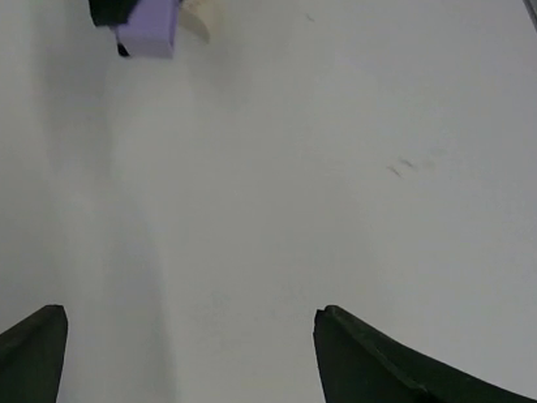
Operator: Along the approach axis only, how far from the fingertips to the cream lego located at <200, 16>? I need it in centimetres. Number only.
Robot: 35.7
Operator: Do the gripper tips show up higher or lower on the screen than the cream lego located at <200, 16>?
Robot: lower
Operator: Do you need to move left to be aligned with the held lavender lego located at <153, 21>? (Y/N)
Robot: Y
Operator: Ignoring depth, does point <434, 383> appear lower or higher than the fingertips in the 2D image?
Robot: lower
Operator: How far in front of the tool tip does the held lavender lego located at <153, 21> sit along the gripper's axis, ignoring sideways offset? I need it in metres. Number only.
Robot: 0.108
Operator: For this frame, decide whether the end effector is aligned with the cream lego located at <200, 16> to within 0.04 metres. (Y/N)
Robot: N
